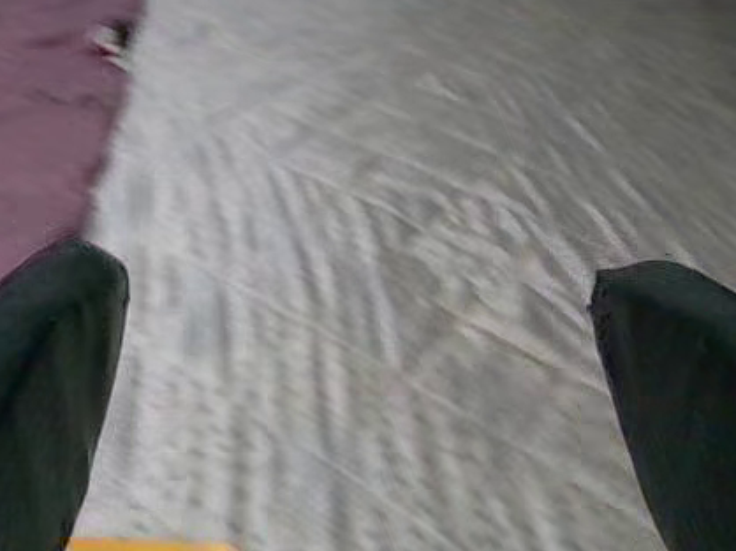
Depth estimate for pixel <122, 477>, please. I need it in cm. Approximately 45.9 centimetres.
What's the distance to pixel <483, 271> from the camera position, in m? 0.688 metres from the camera.
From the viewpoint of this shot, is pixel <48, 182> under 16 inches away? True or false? False.
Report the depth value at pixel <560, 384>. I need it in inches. 23.3 inches from the camera.
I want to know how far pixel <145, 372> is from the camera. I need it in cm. Approximately 52.6 centimetres.
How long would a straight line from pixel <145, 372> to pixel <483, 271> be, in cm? My estimate is 32.8 centimetres.
